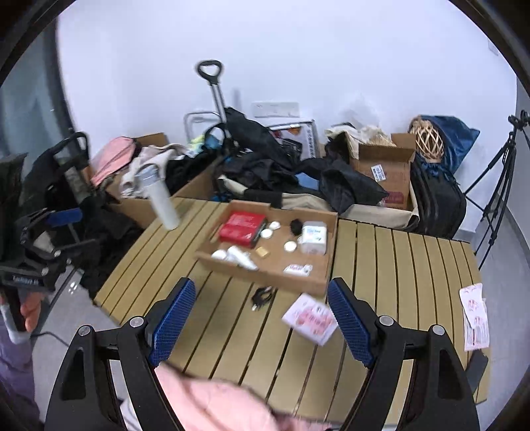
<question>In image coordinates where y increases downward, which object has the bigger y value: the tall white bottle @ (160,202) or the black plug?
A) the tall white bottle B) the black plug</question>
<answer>B</answer>
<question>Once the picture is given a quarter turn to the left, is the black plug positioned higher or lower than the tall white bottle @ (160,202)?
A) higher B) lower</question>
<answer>A</answer>
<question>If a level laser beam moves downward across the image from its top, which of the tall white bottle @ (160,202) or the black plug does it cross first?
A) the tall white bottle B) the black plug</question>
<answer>A</answer>
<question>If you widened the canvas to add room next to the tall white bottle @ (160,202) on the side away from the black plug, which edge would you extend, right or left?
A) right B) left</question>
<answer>B</answer>
